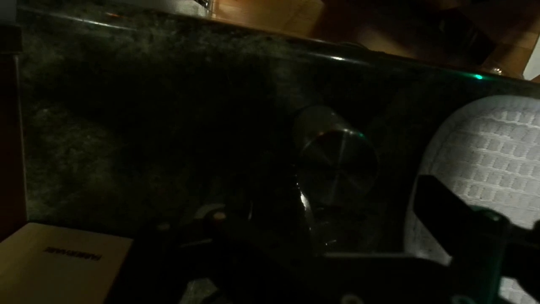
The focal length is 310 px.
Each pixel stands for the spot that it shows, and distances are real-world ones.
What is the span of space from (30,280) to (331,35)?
1.067 meters

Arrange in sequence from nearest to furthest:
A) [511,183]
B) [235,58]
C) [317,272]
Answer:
[317,272] → [235,58] → [511,183]

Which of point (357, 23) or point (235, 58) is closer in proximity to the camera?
point (235, 58)

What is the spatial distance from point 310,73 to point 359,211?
126 mm

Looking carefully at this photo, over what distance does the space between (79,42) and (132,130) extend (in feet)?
0.244

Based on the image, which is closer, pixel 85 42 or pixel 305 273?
pixel 305 273

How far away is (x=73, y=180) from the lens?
0.883ft

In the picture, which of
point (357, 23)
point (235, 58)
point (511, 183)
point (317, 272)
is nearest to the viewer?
point (317, 272)

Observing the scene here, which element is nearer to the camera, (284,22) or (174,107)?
(174,107)

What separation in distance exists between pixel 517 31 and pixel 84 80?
131.9 cm

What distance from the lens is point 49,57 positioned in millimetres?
238

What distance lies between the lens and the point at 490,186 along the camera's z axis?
0.253 m

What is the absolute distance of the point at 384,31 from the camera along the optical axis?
1.073 metres

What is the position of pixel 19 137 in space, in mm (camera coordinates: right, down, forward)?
(-211, -13, 258)

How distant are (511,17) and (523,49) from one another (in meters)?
0.119

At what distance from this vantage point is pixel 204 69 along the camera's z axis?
0.237m

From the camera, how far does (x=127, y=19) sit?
228 millimetres

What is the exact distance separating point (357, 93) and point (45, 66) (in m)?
0.242

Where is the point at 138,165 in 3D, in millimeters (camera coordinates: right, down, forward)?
(-114, 11, 263)

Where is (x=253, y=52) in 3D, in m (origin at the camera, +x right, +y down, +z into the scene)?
(-0.014, -0.075, 0.232)

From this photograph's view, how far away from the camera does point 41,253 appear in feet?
0.751

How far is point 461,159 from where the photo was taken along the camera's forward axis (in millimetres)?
244

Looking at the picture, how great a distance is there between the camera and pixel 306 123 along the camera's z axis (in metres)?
0.214
